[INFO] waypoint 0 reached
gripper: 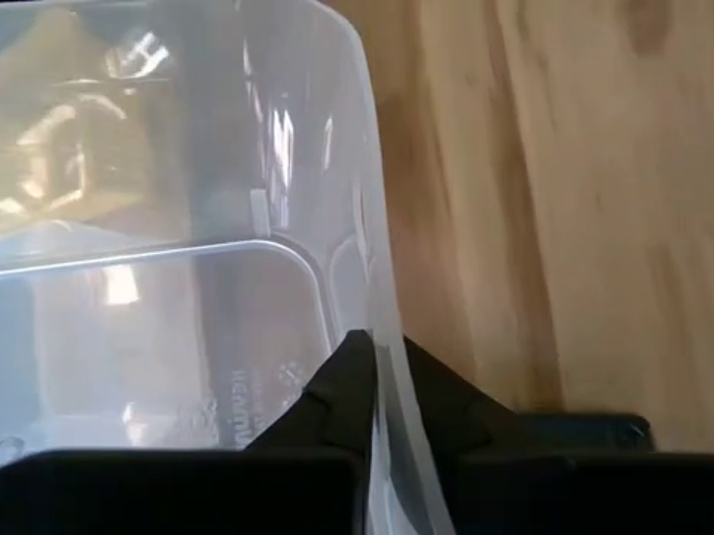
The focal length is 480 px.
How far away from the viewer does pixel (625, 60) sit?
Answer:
approximately 9.6 inches
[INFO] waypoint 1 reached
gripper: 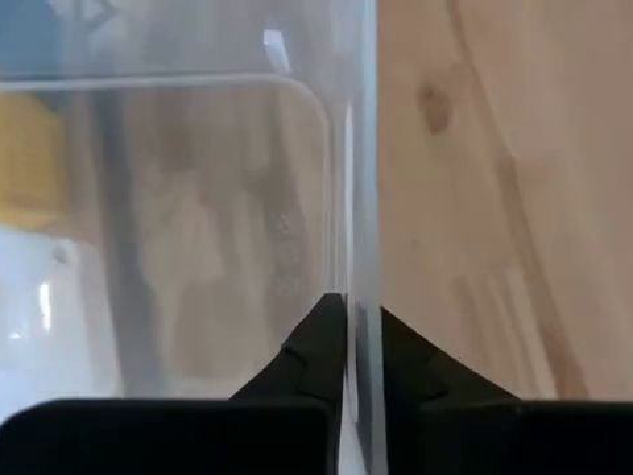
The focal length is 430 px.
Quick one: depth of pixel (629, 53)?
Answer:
approximately 9.3 inches
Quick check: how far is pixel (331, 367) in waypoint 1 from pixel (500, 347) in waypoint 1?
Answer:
approximately 8.7 inches
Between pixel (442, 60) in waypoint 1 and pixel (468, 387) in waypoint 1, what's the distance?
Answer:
approximately 10.4 inches
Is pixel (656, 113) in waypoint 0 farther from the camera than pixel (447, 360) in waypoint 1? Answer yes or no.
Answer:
yes
